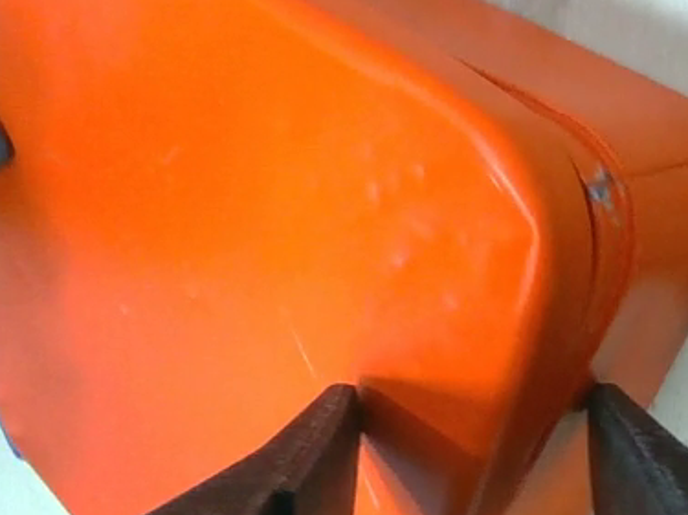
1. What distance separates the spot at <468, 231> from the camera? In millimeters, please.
Measured from the camera, the spot at <468, 231> is 115 mm away.
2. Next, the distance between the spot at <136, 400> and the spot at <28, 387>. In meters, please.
The distance separating the spot at <136, 400> and the spot at <28, 387> is roughly 0.072 m.
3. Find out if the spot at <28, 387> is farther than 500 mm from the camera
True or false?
false
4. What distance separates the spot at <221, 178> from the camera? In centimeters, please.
Relative to the camera, the spot at <221, 178> sits at a depth of 16.3 cm.
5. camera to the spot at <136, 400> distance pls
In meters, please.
In camera coordinates, the spot at <136, 400> has a depth of 0.208 m.
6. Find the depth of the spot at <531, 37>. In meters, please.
The depth of the spot at <531, 37> is 0.166 m.
